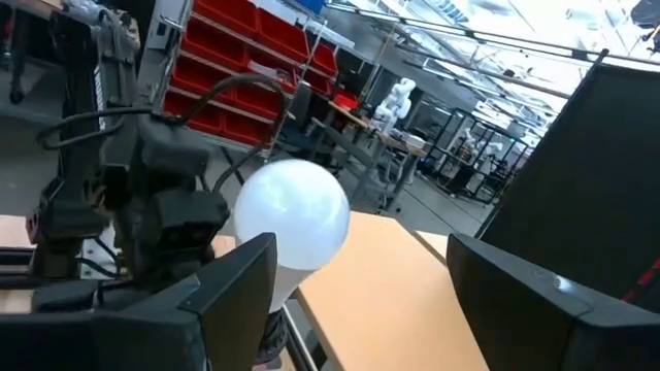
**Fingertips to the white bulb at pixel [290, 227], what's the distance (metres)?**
0.059

